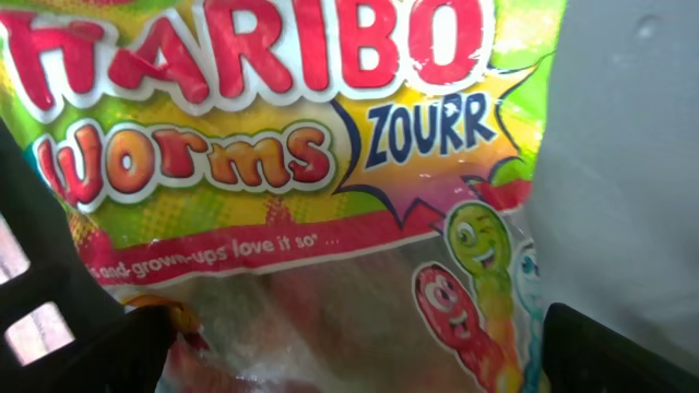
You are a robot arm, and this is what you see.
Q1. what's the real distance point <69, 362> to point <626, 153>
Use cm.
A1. 16.1 cm.

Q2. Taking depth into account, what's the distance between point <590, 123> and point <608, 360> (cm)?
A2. 8.3 cm.

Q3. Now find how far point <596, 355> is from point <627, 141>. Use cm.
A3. 8.3 cm.

